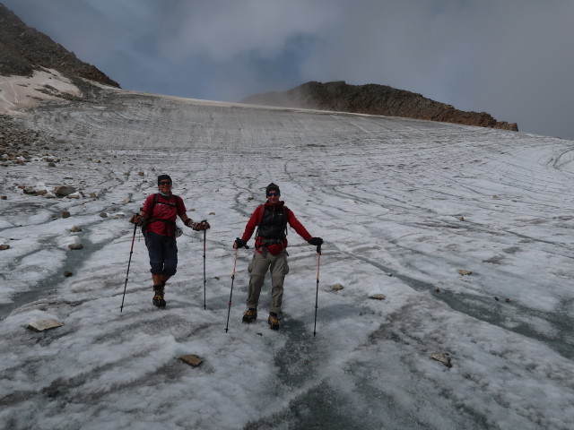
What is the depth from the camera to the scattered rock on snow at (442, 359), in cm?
379.1
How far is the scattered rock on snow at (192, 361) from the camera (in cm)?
359.2
